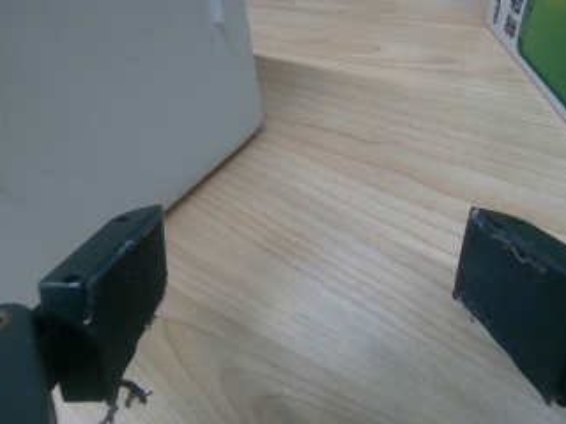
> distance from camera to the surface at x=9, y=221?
About 4.7 in.
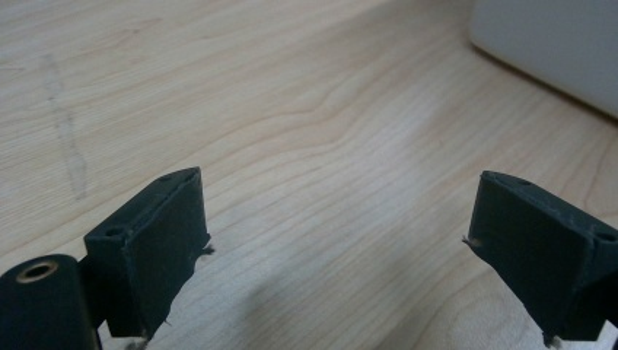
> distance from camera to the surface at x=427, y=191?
About 5.3 in.
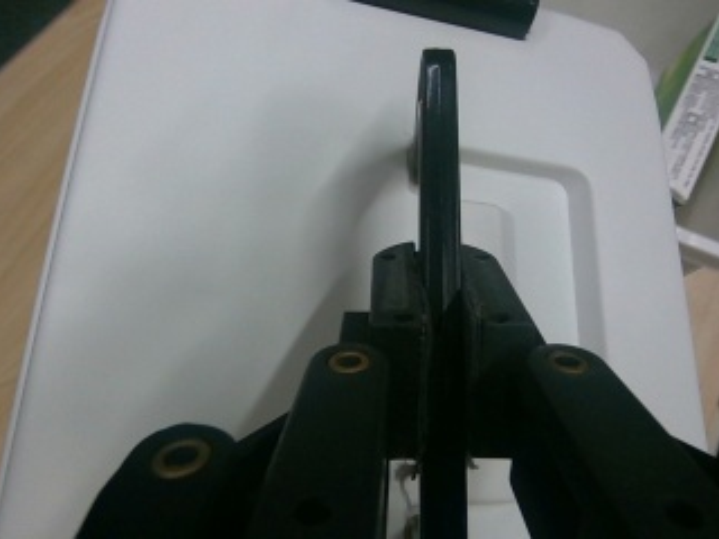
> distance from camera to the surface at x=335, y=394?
About 2.6 in.
